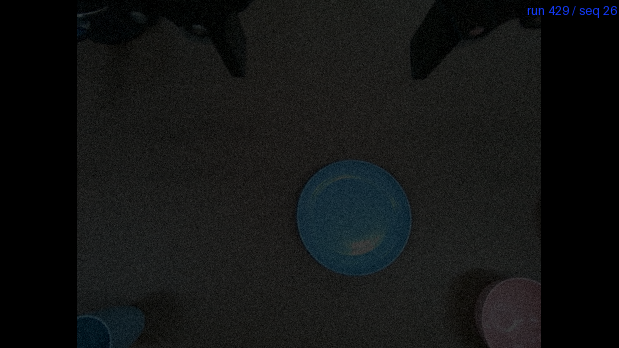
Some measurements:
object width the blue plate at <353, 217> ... 8in.
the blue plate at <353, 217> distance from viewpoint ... 20in.
